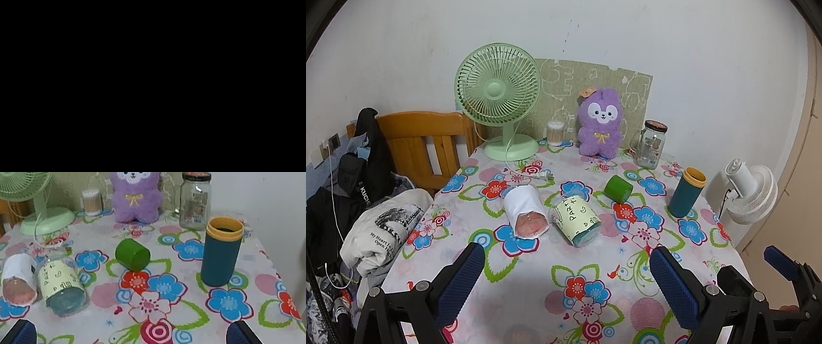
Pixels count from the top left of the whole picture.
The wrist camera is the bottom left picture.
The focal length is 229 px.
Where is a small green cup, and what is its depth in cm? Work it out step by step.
Pixel: (133, 254)
Edge pixels: (118, 245), (147, 265)
Apparent size = sqrt((147 - 118)**2 + (265 - 245)**2) = 35 px
Physical size ~ 6.6 cm
Distance from the camera = focal length * physical size / apparent size = 229 * 6.6 / 35 = 43.2 cm
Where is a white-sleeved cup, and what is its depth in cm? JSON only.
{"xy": [18, 278], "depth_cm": 33.6}
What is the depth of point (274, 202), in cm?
61.9
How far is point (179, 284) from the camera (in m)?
0.391
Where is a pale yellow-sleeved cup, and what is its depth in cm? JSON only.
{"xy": [62, 290], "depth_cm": 31.0}
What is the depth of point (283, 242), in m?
0.682
